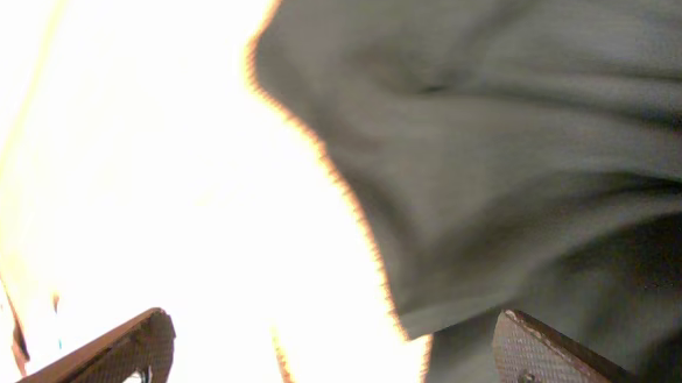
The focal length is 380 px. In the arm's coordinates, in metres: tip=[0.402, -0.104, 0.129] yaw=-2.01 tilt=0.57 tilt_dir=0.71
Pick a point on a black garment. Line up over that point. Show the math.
Black garment: at (501, 99)
Spot straight below the gripper: (456, 212)
Gap right in the image ≈ 0.018 m
Gap up in the image ≈ 0.059 m
Image right, in the arm's axes = (cos(yaw), sin(yaw)) = (cos(-2.01), sin(-2.01)) = (-0.425, -0.905)
Image up, in the arm's axes = (-sin(yaw), cos(yaw)) = (0.905, -0.425)
Move = gap right × image right + gap up × image up = 0.018 × (-0.425, -0.905) + 0.059 × (0.905, -0.425) = (0.046, -0.041) m
Target = tip + move = (0.402, -0.104) + (0.046, -0.041) = (0.448, -0.145) m
Length of the move = √(0.046² + (-0.041)²) = 0.062 m
Lined up to begin with (within 0.02 m)? 0.062 ≥ 0.02, so no
